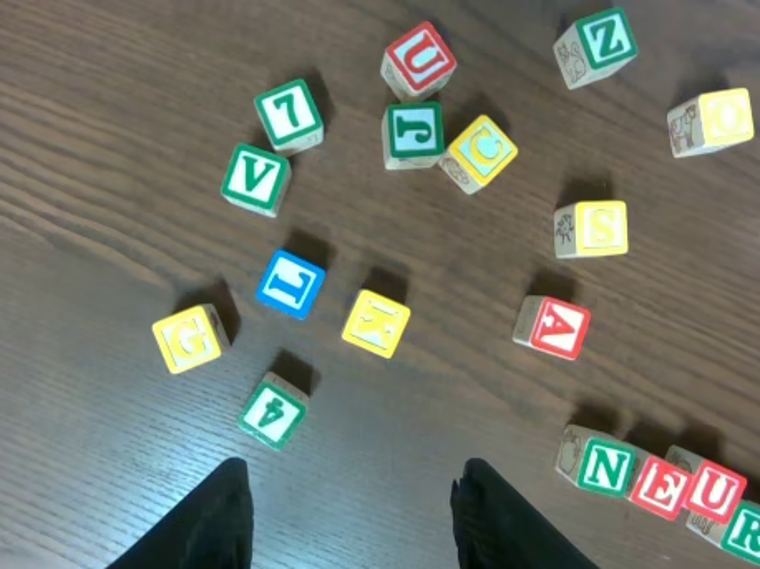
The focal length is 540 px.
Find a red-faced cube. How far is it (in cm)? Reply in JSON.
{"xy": [417, 60], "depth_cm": 29.7}
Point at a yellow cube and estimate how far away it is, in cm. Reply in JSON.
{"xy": [380, 316], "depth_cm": 29.9}
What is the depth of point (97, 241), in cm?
32.1
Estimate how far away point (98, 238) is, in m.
0.321
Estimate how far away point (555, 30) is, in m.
0.331
